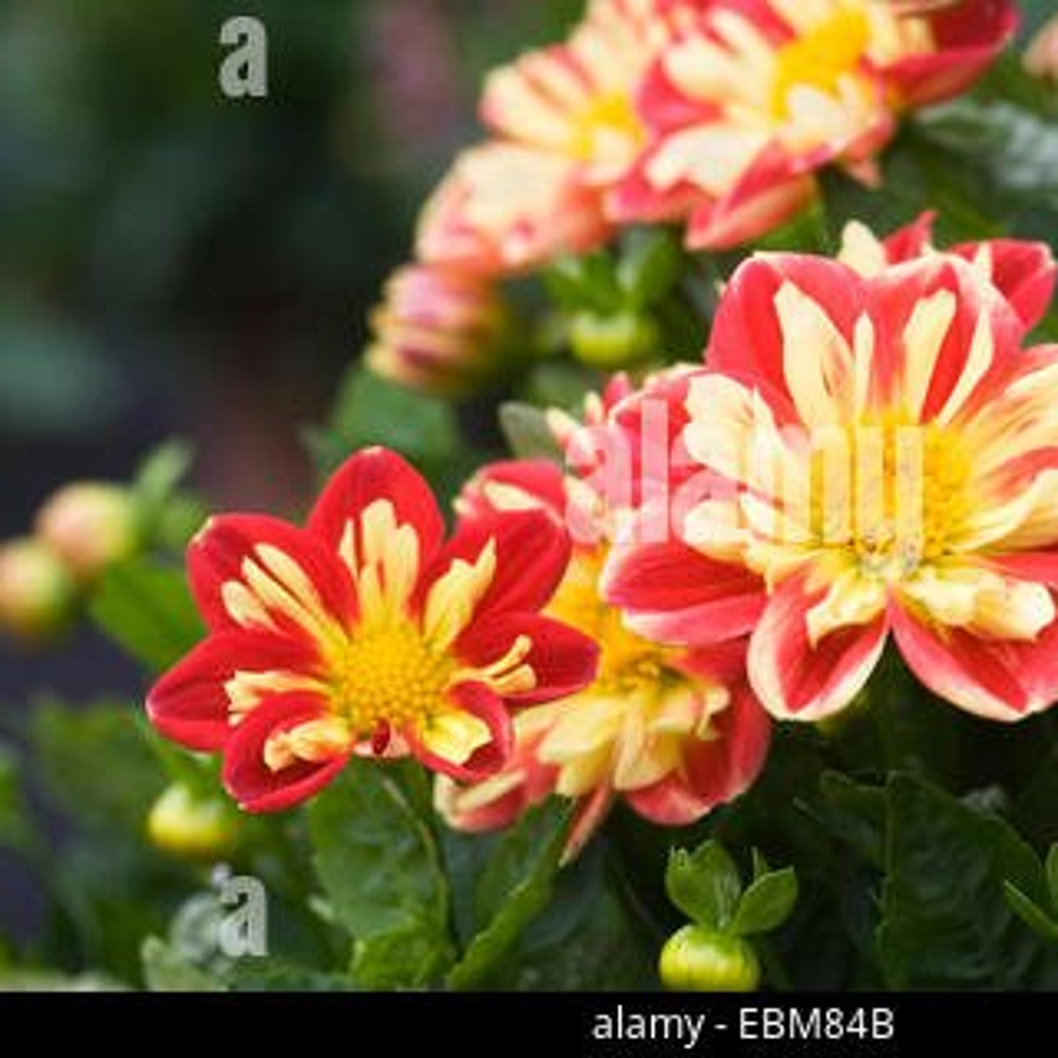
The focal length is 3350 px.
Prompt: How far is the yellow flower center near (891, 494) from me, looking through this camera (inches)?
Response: Its depth is about 23.6in.

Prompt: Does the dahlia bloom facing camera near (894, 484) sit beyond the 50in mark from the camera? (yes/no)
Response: no

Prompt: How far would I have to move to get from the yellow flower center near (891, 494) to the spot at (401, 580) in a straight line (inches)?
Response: 3.7in or so.

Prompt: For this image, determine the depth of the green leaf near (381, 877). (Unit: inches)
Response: I'd say 26.1in.

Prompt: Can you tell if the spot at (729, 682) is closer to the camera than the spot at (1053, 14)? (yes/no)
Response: yes

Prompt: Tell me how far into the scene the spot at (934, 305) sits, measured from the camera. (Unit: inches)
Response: 23.6in.

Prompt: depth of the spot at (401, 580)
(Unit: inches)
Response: 24.4in from the camera.

